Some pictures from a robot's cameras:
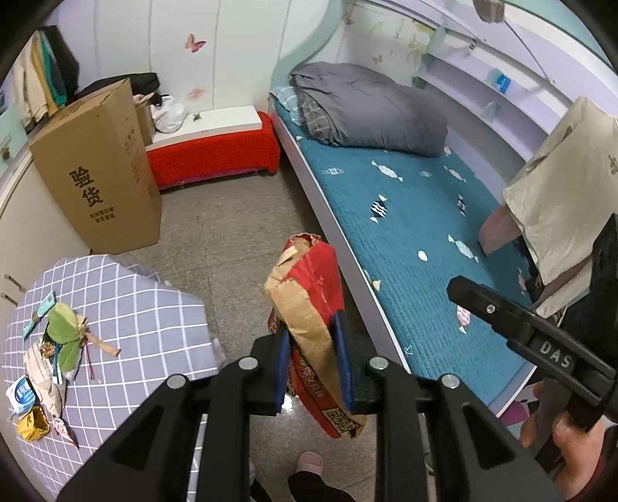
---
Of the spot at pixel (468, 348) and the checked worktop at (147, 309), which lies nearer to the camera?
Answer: checked worktop at (147, 309)
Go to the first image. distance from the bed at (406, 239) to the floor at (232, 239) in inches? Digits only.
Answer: 32.9
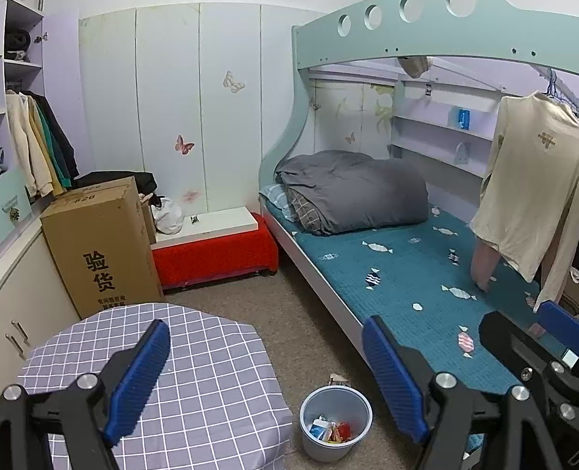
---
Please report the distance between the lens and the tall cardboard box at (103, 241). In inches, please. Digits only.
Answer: 41.7
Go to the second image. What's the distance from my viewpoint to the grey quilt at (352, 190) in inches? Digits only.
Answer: 60.5
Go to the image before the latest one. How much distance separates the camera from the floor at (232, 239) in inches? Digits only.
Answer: 46.4
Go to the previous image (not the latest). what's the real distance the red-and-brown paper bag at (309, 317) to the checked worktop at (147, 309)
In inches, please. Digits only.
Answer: 11.7
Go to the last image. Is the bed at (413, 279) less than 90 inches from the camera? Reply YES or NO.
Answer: YES
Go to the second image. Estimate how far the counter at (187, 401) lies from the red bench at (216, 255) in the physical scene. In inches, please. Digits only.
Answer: 51.5
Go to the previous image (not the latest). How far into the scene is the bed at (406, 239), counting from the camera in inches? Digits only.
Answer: 31.6
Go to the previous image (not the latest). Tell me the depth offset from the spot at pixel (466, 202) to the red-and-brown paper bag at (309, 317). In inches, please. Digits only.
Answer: -37.1
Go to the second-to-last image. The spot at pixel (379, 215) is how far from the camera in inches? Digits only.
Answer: 33.3
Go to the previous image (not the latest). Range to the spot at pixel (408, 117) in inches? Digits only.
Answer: 38.6
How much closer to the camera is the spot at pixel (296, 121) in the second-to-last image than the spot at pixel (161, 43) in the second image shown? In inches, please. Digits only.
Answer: 8.1
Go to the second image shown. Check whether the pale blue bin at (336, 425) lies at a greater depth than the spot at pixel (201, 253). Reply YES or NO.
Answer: NO
